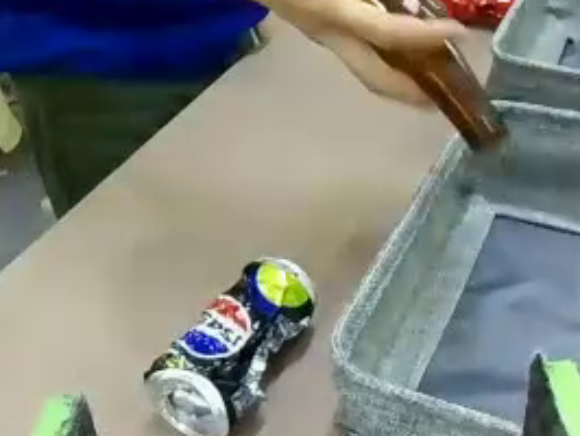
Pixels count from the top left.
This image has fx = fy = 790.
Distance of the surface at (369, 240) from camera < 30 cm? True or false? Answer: false
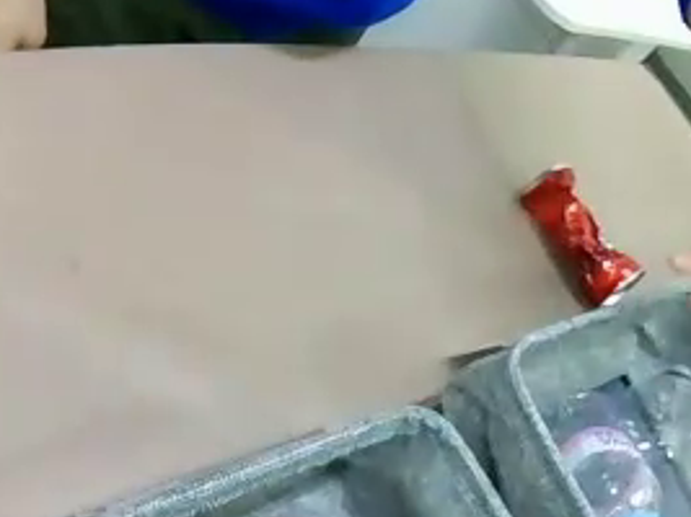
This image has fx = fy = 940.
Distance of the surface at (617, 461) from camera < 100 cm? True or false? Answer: true
